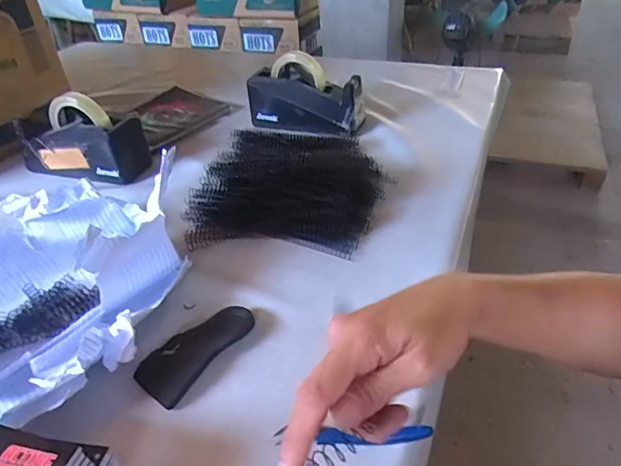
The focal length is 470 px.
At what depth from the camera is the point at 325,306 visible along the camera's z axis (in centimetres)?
50.2

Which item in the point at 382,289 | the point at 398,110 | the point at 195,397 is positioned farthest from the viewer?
the point at 398,110

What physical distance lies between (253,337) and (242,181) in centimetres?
24.5

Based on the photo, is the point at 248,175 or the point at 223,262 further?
the point at 248,175

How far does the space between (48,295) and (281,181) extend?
1.001ft

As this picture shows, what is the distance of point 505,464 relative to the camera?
1.165 meters

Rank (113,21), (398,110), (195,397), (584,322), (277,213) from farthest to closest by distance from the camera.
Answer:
(113,21) → (398,110) → (277,213) → (195,397) → (584,322)

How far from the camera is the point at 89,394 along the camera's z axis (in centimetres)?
42.7

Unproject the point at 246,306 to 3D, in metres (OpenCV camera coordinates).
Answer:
(-0.069, 0.079, 0.503)

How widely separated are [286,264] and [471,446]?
887 millimetres

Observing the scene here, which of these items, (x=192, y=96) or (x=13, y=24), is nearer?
(x=13, y=24)

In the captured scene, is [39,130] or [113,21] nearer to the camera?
[39,130]

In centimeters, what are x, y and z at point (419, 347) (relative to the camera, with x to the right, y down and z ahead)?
(5.5, 5.8, 23.7)

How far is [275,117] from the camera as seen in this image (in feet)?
2.734

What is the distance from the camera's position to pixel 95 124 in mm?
701

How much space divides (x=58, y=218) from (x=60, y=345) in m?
0.161

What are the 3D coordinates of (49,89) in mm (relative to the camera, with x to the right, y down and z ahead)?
(-483, -266, 864)

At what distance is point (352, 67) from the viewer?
3.531 ft

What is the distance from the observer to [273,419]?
1.313 feet

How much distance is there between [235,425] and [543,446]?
1088 millimetres

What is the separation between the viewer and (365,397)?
0.233m

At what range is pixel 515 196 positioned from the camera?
1.929m

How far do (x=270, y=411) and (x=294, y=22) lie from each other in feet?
5.157
